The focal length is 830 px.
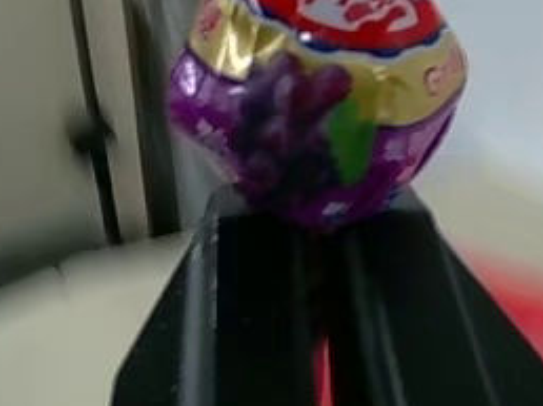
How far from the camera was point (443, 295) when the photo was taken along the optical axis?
2.75 inches

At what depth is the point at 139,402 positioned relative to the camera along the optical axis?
66mm

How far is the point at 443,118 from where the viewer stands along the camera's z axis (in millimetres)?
77

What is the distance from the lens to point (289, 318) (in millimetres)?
67

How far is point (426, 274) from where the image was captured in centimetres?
7.2

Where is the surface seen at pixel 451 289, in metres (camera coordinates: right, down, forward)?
(0.015, 0.007, 0.071)

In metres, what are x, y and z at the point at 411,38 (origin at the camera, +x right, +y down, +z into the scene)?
(0.013, -0.015, 0.075)

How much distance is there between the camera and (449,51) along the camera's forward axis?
79mm

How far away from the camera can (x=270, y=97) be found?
7.2 cm

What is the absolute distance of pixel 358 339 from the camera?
68 mm

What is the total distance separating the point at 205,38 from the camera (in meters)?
0.078

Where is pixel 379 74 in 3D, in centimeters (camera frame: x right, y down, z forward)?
(0.9, -1.1, 7.2)

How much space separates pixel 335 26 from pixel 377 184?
0.048ft
